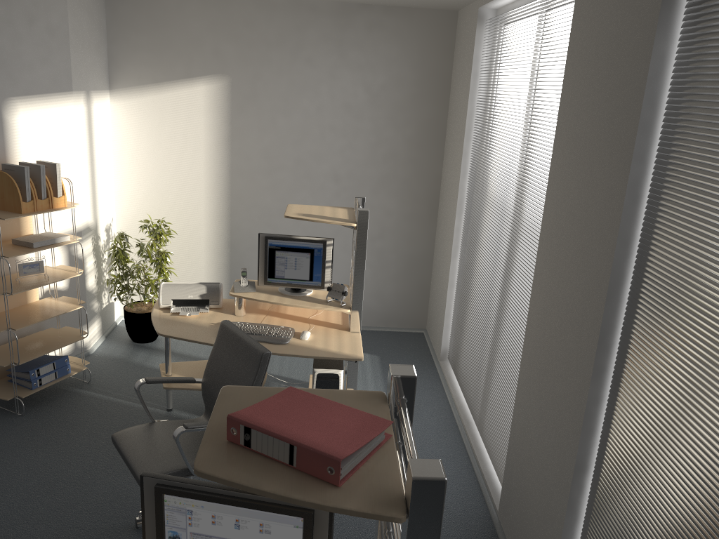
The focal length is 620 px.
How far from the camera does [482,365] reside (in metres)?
4.29

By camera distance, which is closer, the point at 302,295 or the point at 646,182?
the point at 646,182

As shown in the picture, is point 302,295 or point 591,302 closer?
point 591,302

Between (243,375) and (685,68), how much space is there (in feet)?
7.55

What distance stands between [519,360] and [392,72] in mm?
3083

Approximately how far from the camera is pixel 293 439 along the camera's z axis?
1.41 meters

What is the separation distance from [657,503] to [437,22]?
176 inches

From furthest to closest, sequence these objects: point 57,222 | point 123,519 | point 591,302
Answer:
1. point 57,222
2. point 123,519
3. point 591,302

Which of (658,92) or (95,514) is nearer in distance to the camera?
(658,92)

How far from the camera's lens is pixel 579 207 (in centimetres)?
261

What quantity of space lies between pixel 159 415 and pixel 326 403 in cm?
313

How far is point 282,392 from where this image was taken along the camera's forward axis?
1679 millimetres

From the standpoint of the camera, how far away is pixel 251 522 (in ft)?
5.24

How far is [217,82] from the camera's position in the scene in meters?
5.47

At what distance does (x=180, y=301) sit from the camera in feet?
14.5

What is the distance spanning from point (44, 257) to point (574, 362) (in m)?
3.59

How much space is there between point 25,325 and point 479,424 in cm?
315

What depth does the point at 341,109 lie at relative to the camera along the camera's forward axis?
5579 millimetres

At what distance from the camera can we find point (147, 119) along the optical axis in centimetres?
553

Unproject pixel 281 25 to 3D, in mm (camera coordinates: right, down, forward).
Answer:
(-674, -2099, 5357)

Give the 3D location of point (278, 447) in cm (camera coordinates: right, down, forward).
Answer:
(-19, 41, 143)

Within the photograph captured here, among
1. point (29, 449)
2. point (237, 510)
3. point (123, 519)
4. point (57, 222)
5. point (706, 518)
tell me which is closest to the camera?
point (237, 510)

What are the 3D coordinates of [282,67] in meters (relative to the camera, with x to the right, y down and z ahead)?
(-0.67, -1.77, 5.45)
